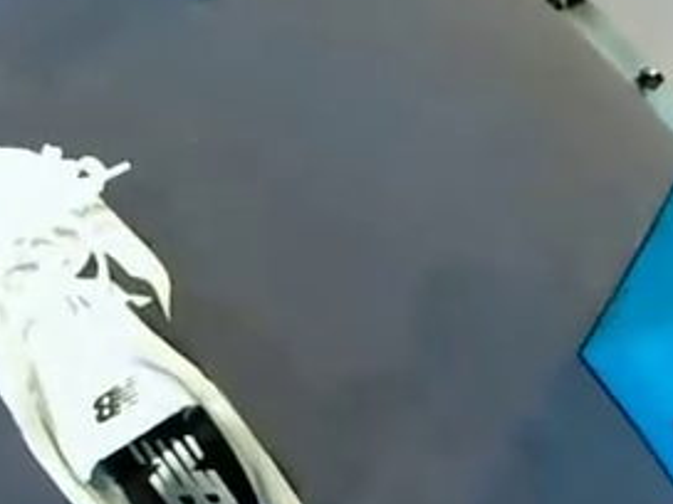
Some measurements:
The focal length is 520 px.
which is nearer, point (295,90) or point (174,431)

Point (174,431)

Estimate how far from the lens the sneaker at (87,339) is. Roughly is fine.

~7 inches

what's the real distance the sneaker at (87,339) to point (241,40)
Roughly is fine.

~11 inches

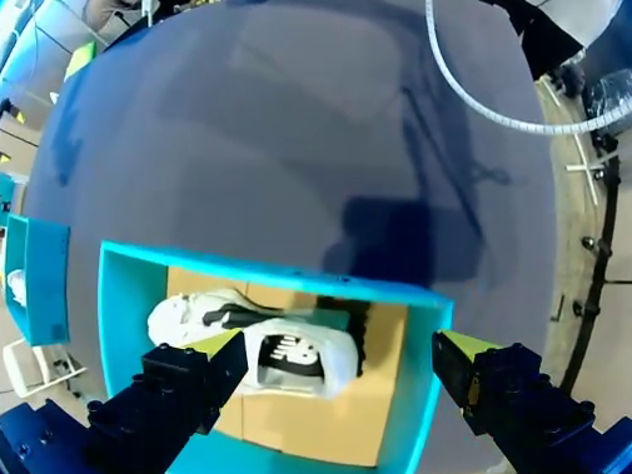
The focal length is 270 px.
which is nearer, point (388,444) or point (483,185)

Point (388,444)

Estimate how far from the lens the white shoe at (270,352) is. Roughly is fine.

~11 inches

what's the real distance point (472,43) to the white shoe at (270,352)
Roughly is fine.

~24 inches

